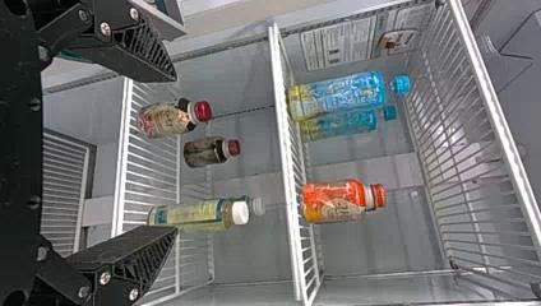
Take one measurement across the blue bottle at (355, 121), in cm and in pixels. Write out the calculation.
Real size: about 19.7 cm
Edge pixels: (302, 130), (396, 115)
Size in pixels = sqrt((396 - 302)^2 + (130 - 115)^2) = 95 px
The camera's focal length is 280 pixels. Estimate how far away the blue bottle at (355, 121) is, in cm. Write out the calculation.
Distance = focal length * real size / size in pixels = 280 * 19.7 / 95 = 58.1 cm
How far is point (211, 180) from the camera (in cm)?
79.5
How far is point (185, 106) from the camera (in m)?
0.50
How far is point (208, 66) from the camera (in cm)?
59.2
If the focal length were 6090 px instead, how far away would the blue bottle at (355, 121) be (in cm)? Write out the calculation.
Distance = focal length * real size / size in pixels = 6090 * 19.7 / 95 = 1262.9 cm
